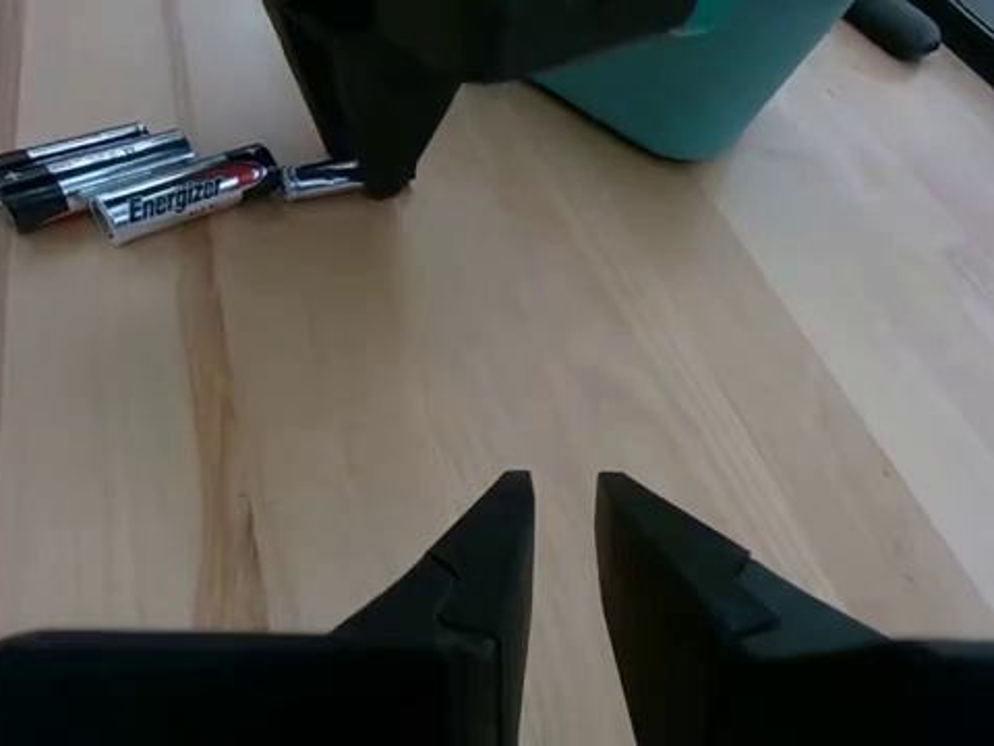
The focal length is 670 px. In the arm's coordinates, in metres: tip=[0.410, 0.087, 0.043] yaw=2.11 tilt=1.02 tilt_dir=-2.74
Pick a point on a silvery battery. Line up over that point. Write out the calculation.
Silvery battery: at (50, 204)
Spot straight below the gripper: (500, 600)
Offset right in the image: about -0.121 m
Offset up in the image: about 0.088 m
Image right, in the arm's axes = (cos(yaw), sin(yaw)) = (cos(2.11), sin(2.11)) = (-0.513, 0.858)
Image up, in the arm's axes = (-sin(yaw), cos(yaw)) = (-0.858, -0.513)
Move = offset right * image right + offset up * image up = -0.121 * (-0.513, 0.858) + 0.088 * (-0.858, -0.513) = (-0.013, -0.149) m
Goal = tip + move = (0.410, 0.087) + (-0.013, -0.149) = (0.397, -0.062) m
Distance to move = sqrt((-0.013)^2 + (-0.149)^2) = 0.150 m
Lined up before the move (within 0.02 m)? 0.150 >= 0.02, so no
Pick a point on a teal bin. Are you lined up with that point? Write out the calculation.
Teal bin: at (676, 90)
Spot straight below the gripper: (500, 600)
Offset right in the image: about 0.058 m
Offset up in the image: about 0.179 m
Image right, in the arm's axes = (cos(yaw), sin(yaw)) = (cos(2.11), sin(2.11)) = (-0.513, 0.858)
Image up, in the arm's axes = (-sin(yaw), cos(yaw)) = (-0.858, -0.513)
Move = offset right * image right + offset up * image up = 0.058 * (-0.513, 0.858) + 0.179 * (-0.858, -0.513) = (-0.183, -0.042) m
Goal = tip + move = (0.410, 0.087) + (-0.183, -0.042) = (0.227, 0.045) m
Distance to move = sqrt((-0.183)^2 + (-0.042)^2) = 0.188 m
Lined up (within 0.02 m)? 0.188 >= 0.02, so no
